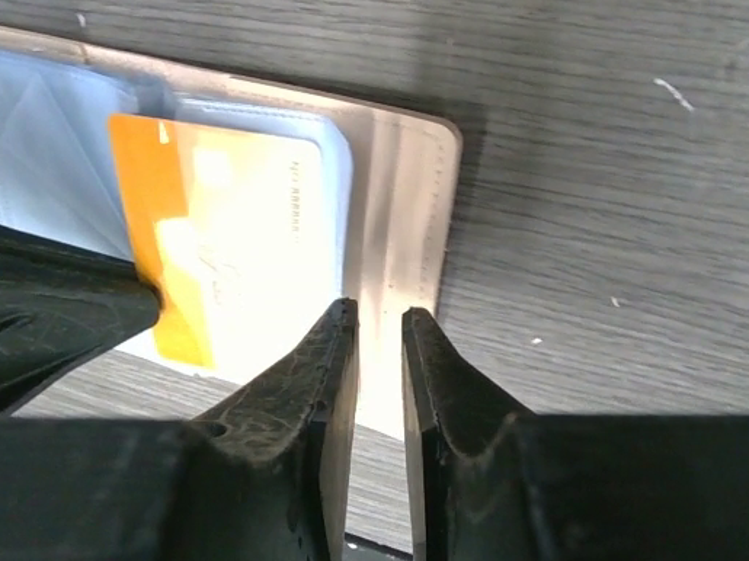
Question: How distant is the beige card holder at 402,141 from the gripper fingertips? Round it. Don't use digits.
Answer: Four centimetres.

